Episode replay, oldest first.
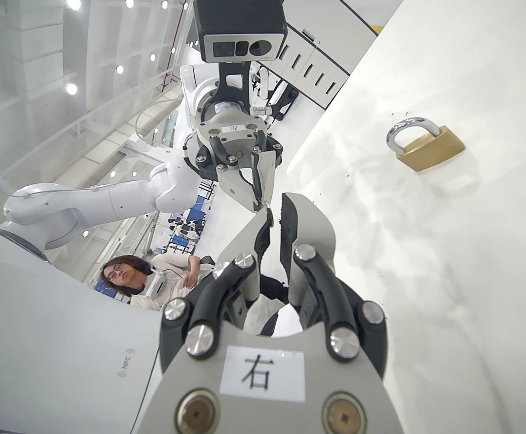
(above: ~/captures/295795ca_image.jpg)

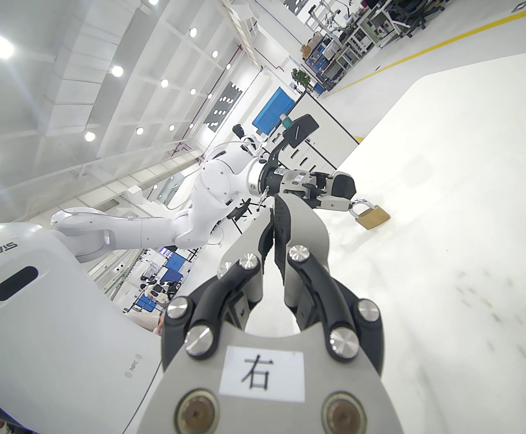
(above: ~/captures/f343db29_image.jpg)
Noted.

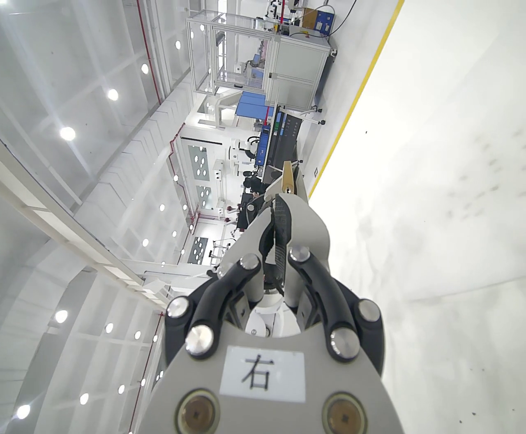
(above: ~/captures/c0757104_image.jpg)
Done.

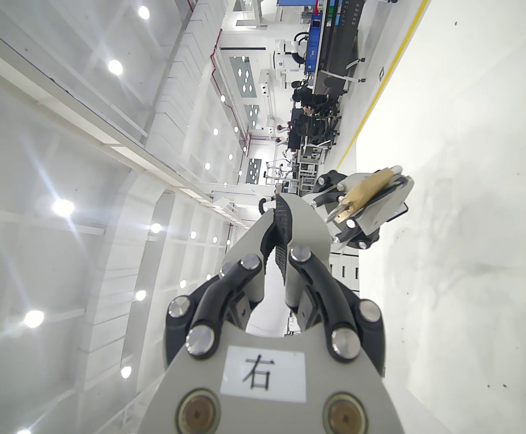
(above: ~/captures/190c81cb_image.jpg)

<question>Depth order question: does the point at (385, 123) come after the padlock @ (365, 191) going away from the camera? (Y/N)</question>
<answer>Y</answer>
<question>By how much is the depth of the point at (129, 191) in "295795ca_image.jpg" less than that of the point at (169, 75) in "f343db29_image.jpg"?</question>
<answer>146.7 inches</answer>
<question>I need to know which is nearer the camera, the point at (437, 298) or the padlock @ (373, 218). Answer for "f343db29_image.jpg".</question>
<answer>The point at (437, 298)</answer>
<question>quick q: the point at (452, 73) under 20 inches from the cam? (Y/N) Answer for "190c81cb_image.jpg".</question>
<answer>Y</answer>
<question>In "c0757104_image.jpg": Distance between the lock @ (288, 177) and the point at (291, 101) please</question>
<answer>130.4 inches</answer>
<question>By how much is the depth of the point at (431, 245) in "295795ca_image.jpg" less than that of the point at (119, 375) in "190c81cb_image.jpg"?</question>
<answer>118.9 inches</answer>
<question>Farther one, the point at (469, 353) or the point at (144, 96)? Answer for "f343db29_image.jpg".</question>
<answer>The point at (144, 96)</answer>
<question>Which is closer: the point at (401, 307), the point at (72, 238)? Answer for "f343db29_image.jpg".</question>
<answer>The point at (401, 307)</answer>
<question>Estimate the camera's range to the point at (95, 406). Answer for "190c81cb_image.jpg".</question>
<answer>107.6 inches</answer>
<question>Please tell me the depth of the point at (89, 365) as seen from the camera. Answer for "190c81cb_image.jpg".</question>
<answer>105.6 inches</answer>
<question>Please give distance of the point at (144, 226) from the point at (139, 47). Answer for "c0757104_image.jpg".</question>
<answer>148.0 inches</answer>
